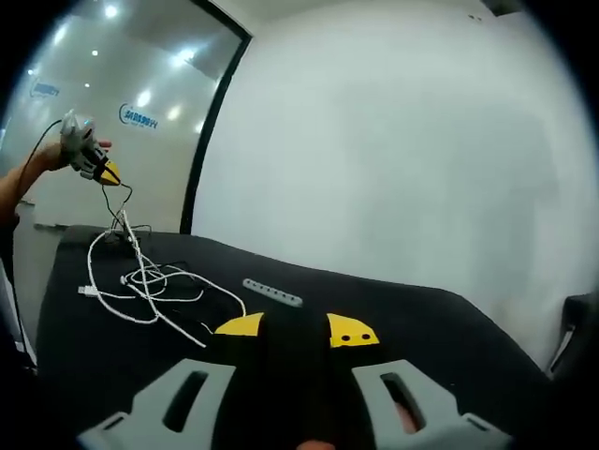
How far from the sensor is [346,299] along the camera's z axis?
1.163 feet

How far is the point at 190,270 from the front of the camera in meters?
0.368

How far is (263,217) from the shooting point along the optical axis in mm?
762

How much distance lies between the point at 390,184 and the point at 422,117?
0.278 metres

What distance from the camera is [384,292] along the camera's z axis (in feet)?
1.364

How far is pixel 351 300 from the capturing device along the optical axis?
1.163 ft

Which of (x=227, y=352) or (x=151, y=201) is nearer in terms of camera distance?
(x=227, y=352)

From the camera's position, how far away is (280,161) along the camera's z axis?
746mm

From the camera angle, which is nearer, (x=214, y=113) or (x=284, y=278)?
(x=284, y=278)

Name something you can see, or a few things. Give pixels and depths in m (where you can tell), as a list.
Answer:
- rack [271, 292]: 0.322 m
- plain white wall [393, 159]: 0.547 m
- black table [440, 327]: 0.218 m
- glass partition [104, 122]

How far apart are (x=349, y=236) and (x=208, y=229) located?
68.7 centimetres

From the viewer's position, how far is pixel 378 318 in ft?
0.887

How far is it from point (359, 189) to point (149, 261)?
0.610 m

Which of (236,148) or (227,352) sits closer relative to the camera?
(227,352)

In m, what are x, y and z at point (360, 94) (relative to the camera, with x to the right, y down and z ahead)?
(0.239, -0.491, 0.607)

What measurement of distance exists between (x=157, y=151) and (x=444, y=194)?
1217mm

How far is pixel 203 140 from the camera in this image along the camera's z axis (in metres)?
0.981

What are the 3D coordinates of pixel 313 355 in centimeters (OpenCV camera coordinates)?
(1.5, 13.1, 16.5)
